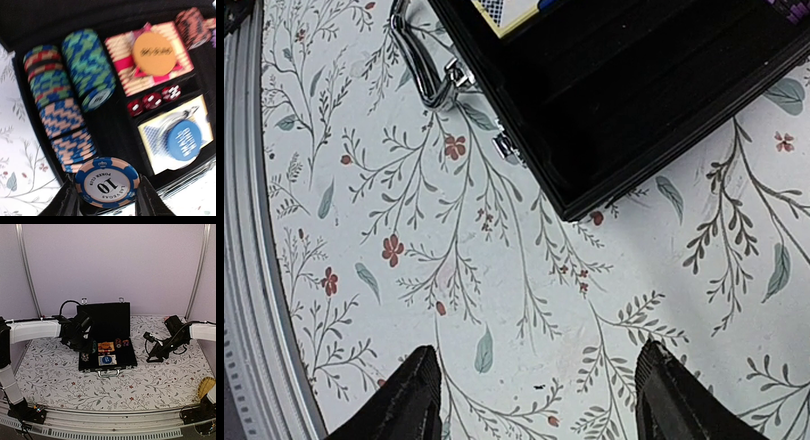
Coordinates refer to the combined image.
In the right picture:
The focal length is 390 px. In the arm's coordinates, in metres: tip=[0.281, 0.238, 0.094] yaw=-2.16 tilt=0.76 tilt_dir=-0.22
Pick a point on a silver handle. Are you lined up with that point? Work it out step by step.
Silver handle: pixel (420, 53)
Spot straight below the gripper: (597, 319)
Offset right in the image ≈ -0.106 m
Offset up in the image ≈ 0.162 m
Image right, in the arm's axes = (cos(yaw), sin(yaw)) = (cos(-2.16), sin(-2.16)) = (-0.556, -0.831)
Image up, in the arm's axes = (-sin(yaw), cos(yaw)) = (0.831, -0.556)
Move = offset right * image right + offset up * image up = -0.106 * (-0.556, -0.831) + 0.162 * (0.831, -0.556) = (0.194, -0.002) m
New position = tip + move = (0.281, 0.238) + (0.194, -0.002) = (0.475, 0.236) m
Length of the move = sqrt(0.194^2 + (-0.002)^2) = 0.194 m
Lined up (within 0.02 m)? 0.194 >= 0.02, so no
